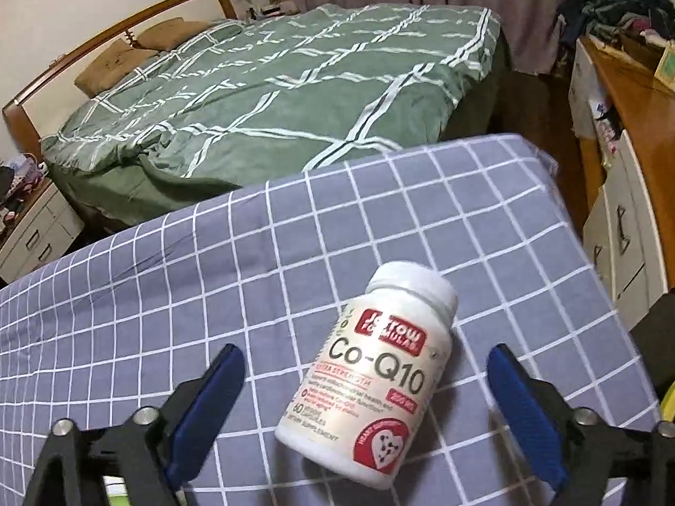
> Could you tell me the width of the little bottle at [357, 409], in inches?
~1.7 in.
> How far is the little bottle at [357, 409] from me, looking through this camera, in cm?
~9.8 cm.
